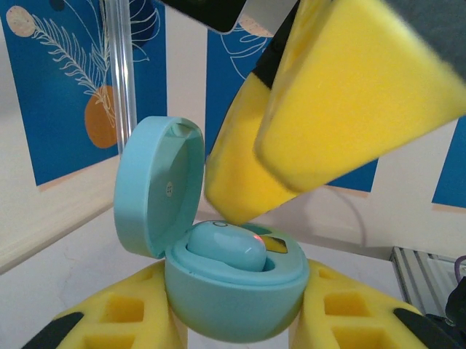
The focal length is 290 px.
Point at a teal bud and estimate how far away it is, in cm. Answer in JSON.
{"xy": [224, 246], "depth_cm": 7.4}
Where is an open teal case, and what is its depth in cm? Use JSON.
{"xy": [233, 301], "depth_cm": 6.4}
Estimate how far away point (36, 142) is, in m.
0.572
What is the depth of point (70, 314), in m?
0.063
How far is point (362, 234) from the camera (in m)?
0.689
